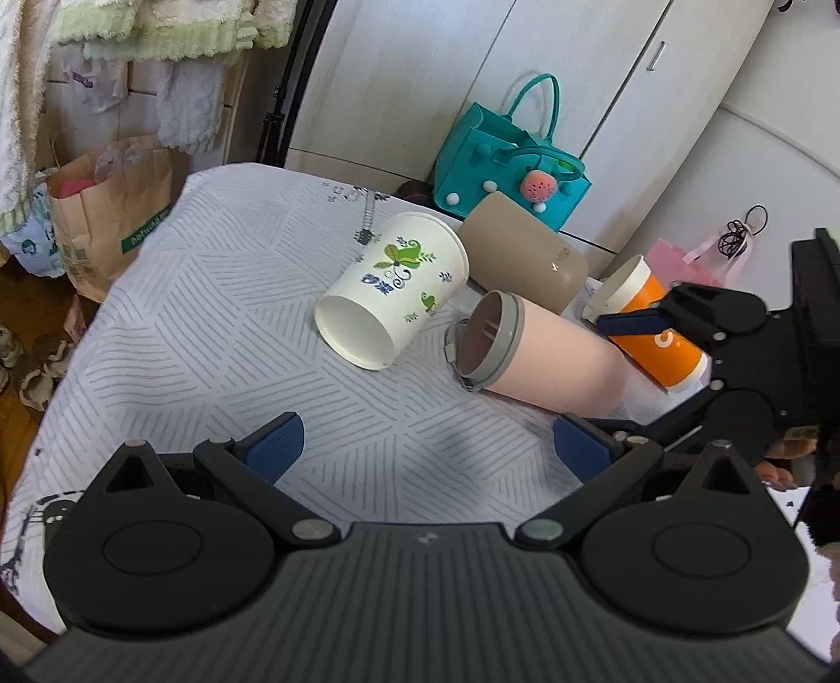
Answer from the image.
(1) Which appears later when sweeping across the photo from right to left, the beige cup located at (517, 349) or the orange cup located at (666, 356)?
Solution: the beige cup
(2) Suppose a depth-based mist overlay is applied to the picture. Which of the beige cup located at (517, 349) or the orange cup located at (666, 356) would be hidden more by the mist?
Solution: the orange cup
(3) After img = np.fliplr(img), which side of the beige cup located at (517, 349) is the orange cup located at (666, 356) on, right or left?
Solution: left
